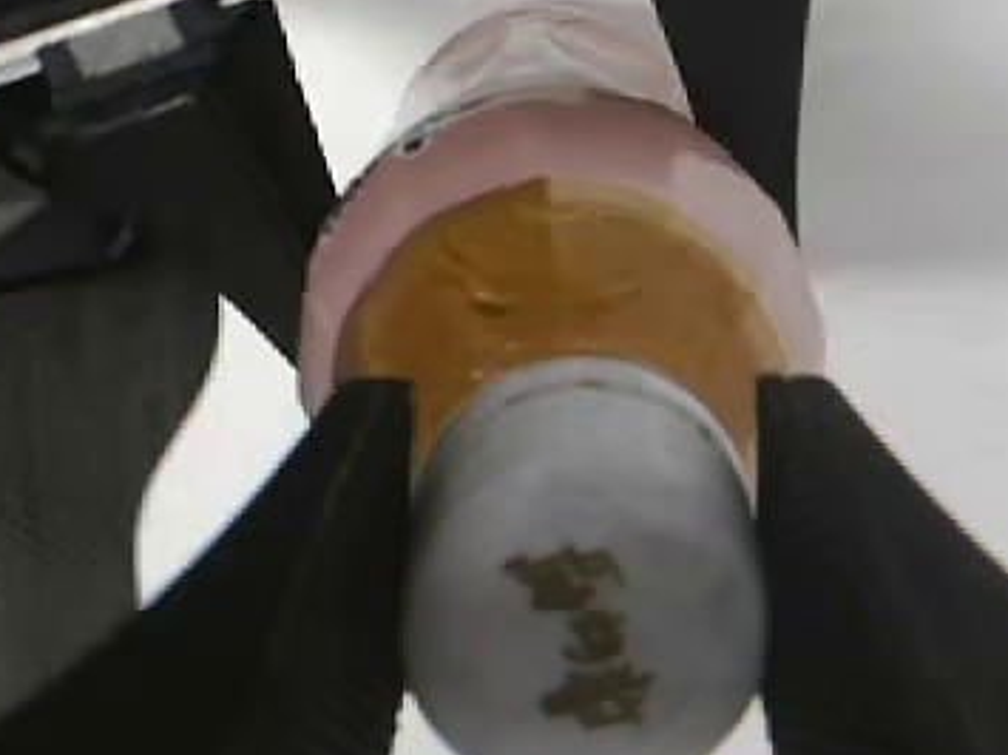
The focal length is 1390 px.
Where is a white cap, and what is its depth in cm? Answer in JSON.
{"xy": [586, 603], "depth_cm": 10.6}
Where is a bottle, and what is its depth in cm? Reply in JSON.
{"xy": [580, 288], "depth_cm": 14.3}
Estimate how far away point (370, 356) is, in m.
0.14
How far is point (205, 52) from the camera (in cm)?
17.3
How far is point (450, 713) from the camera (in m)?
0.11
